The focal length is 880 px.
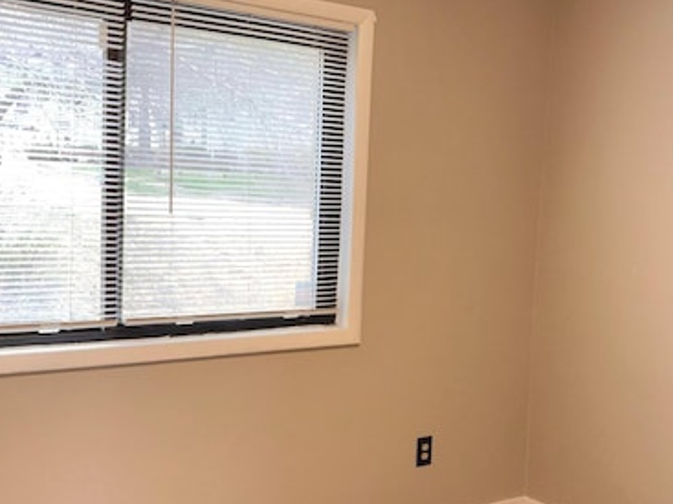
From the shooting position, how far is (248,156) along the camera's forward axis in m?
2.96

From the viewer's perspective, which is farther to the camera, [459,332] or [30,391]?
[459,332]

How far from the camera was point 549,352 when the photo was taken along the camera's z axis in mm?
3644

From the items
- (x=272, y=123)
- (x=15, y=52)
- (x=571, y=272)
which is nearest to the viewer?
(x=15, y=52)

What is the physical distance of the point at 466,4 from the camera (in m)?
3.36

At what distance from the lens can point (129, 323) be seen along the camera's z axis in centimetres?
278

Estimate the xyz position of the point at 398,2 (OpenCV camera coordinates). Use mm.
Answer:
(227, -895, 3187)

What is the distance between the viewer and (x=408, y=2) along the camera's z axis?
10.5ft

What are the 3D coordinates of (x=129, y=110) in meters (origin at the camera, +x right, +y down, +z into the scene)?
(-0.62, -0.42, 2.72)

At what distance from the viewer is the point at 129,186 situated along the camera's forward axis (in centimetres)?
275

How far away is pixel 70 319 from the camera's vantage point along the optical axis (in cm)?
268

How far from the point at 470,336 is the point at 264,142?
3.86 feet

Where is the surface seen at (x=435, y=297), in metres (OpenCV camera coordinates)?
(0.39, 0.18, 3.40)

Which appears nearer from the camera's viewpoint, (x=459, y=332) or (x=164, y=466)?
(x=164, y=466)

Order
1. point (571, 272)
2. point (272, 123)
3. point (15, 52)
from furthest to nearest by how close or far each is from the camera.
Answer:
point (571, 272)
point (272, 123)
point (15, 52)

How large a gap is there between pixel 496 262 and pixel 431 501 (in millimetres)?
996

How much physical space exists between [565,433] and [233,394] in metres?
1.46

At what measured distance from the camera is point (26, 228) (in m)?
2.59

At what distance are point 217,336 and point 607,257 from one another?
5.08 feet

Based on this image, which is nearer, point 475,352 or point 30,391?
point 30,391

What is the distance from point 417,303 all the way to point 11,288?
1.45 m

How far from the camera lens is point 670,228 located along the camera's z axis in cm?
317

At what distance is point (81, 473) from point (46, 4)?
4.47 feet
